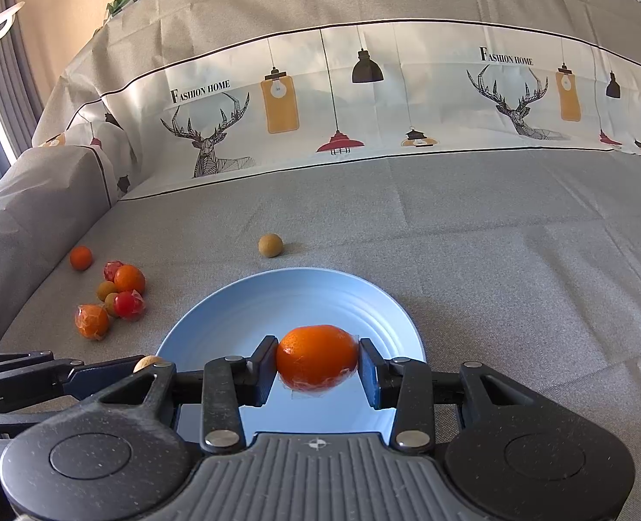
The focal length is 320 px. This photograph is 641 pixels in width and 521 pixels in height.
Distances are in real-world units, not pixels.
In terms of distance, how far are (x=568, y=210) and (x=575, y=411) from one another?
10.70 inches

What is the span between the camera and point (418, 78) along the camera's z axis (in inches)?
20.17

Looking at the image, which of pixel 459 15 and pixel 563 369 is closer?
pixel 563 369

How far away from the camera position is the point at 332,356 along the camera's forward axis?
12.9 centimetres

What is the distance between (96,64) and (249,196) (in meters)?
0.52

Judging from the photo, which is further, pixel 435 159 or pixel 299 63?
pixel 299 63

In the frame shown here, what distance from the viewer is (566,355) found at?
188mm

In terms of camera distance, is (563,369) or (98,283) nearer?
(563,369)

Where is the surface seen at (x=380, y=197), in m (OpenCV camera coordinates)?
(0.075, -0.079, 0.397)

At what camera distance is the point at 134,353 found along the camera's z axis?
0.26 metres

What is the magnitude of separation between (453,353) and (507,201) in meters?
0.23

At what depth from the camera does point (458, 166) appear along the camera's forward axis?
43.1 cm

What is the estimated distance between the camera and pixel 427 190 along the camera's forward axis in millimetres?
393

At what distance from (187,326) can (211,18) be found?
58.1cm

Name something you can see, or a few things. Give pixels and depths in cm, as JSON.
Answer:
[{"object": "plastic-wrapped orange", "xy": [317, 357], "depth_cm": 12.8}]

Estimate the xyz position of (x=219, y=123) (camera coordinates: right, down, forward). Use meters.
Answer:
(-0.197, -0.271, 0.576)

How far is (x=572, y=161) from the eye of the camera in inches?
16.02

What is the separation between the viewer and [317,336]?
13.5cm
